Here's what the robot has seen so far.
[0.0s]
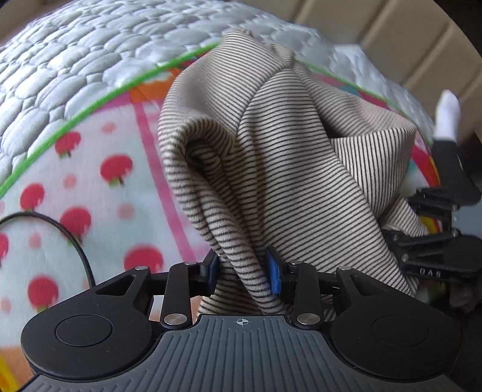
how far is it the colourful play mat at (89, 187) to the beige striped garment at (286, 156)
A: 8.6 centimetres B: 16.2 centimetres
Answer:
B
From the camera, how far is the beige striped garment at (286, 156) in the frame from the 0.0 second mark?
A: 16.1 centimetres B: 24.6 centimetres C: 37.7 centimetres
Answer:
A
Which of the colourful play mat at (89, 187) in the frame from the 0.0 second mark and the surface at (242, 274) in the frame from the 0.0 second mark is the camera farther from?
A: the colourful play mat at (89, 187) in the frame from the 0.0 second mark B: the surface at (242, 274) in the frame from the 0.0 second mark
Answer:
A
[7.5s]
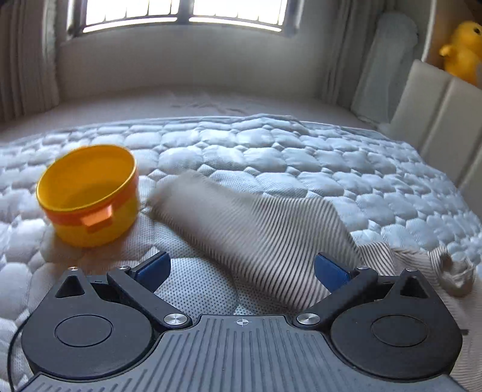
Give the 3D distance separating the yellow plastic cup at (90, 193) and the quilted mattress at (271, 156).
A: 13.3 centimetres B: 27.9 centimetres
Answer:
B
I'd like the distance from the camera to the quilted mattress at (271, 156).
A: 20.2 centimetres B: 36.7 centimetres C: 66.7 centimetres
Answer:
B
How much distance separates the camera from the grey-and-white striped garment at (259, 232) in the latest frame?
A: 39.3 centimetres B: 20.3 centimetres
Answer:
B
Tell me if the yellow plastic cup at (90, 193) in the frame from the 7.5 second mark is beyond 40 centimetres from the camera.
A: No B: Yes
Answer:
A
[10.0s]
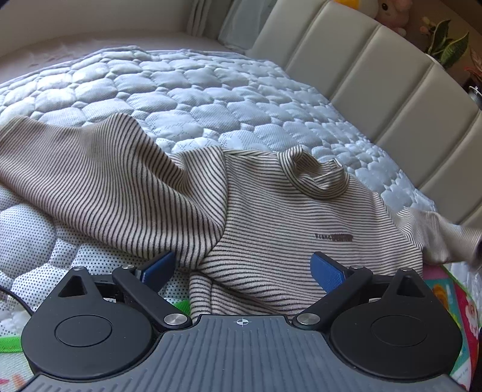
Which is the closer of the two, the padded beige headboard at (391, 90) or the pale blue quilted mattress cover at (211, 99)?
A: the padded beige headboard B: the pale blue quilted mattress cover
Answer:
B
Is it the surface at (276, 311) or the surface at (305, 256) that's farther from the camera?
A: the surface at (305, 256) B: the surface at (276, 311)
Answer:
A
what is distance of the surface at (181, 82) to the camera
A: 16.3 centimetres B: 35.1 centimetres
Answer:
B
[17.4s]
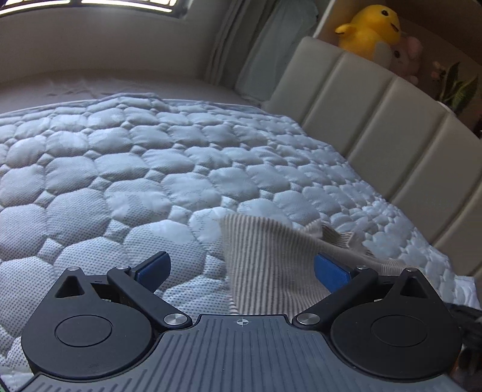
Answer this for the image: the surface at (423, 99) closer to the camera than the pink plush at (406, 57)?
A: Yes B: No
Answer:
A
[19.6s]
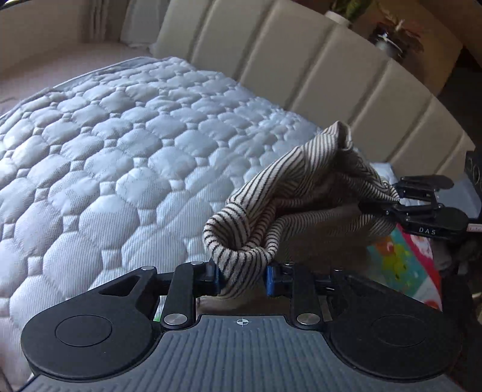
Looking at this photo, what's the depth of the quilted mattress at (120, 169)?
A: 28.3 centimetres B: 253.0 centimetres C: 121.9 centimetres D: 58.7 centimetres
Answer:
A
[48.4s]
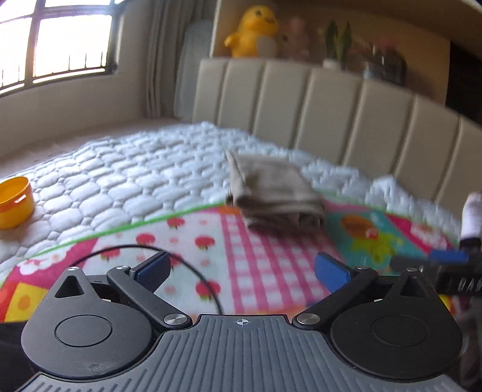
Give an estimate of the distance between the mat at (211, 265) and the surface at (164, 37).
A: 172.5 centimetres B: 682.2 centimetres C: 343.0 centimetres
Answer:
A
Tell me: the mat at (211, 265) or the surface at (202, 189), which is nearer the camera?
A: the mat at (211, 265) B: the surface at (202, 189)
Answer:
A
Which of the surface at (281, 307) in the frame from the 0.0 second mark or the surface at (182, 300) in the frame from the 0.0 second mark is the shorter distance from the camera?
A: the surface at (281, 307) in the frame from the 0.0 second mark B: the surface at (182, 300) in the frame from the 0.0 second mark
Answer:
B
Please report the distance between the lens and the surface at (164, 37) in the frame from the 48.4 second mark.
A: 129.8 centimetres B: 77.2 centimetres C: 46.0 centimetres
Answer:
A
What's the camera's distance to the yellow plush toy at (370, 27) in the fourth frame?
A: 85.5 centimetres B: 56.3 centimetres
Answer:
B
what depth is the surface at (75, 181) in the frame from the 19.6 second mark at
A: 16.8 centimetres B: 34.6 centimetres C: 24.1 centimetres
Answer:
C
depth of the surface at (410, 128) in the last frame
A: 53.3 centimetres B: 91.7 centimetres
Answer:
A
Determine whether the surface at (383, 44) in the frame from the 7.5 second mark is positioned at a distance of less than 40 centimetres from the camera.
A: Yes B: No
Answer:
B
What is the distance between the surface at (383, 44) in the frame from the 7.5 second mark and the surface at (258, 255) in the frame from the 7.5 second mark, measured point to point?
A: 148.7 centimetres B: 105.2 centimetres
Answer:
A
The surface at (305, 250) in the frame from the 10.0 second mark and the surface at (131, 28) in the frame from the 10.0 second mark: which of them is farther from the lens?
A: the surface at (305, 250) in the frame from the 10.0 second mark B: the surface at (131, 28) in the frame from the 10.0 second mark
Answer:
B
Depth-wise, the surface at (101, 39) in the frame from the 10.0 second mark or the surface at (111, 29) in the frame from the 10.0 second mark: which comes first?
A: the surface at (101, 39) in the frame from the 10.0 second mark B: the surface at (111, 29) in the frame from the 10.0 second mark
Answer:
A
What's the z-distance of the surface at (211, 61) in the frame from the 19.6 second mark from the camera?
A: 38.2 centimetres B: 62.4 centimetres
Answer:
B
